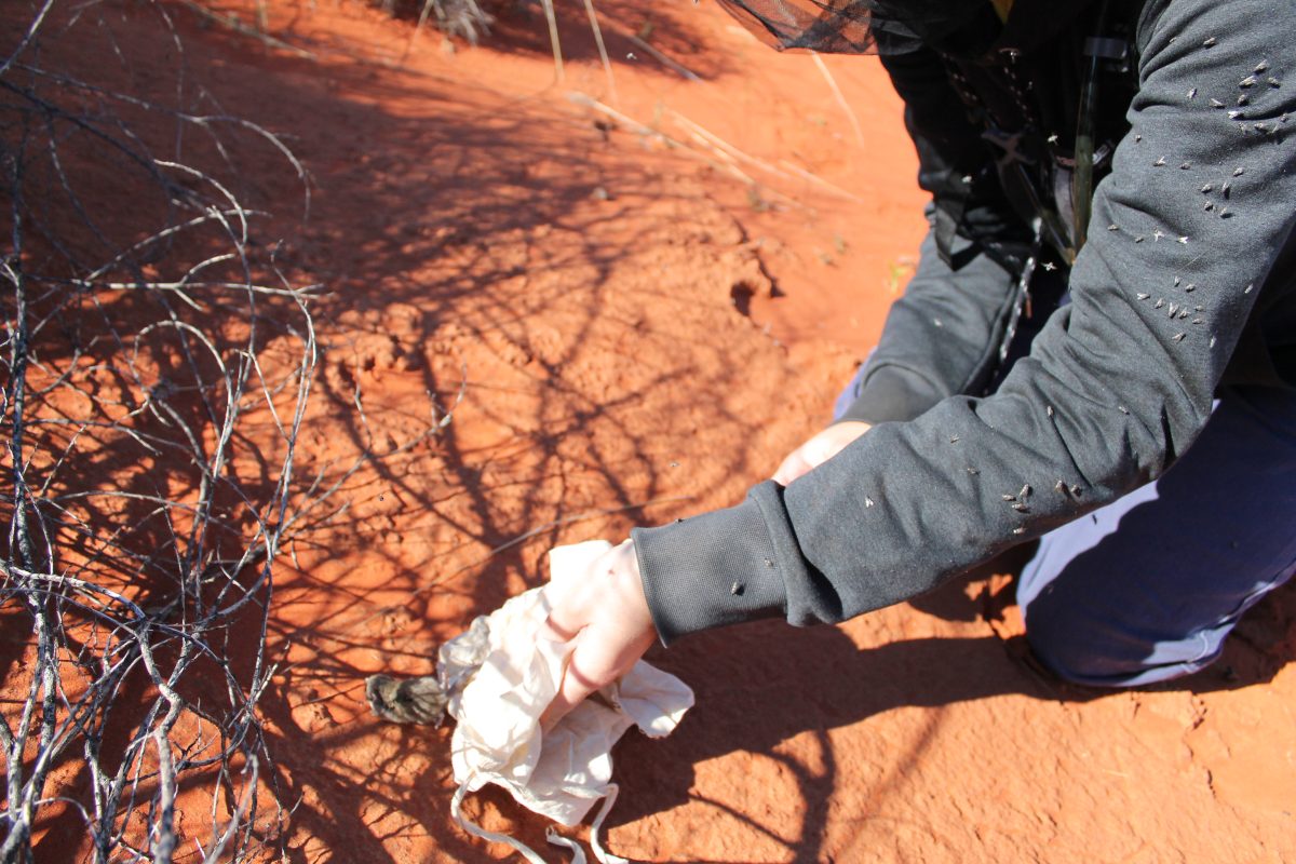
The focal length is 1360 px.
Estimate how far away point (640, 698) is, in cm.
87.4
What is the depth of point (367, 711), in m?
0.86
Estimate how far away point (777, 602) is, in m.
0.76
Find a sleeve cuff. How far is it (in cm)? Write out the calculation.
Location: (709, 571)
Endpoints: (643, 584), (777, 557)
Apparent size = sqrt((777 - 643)^2 + (584 - 557)^2) = 137 px
Actual size ≈ 7.5 cm
Depth = focal length * actual size / apparent size = 1360 * 7.5 / 137 = 74.5 cm
